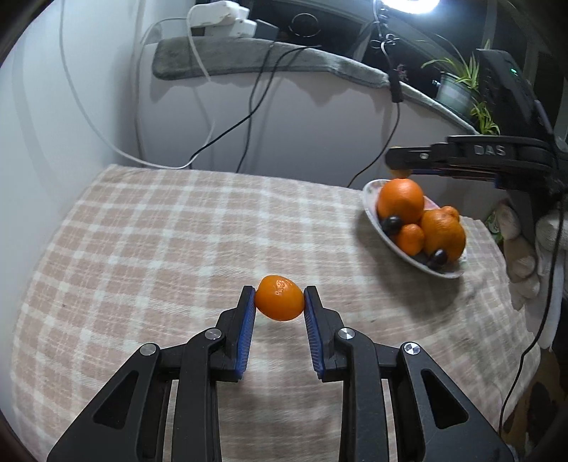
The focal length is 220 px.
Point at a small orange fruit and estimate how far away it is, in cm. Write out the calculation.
Location: (279, 299)
Edge pixels: (270, 318), (289, 279)
Span in pixels = sqrt((289 - 270)^2 + (318 - 279)^2) = 43 px
Actual span ≈ 2.4 cm
Depth = focal length * actual span / span in pixels = 220 * 2.4 / 43 = 12.3 cm
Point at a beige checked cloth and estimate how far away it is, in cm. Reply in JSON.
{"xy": [152, 252], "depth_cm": 18.0}
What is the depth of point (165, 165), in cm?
41.7
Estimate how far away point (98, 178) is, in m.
0.23
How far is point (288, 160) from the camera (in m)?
0.44
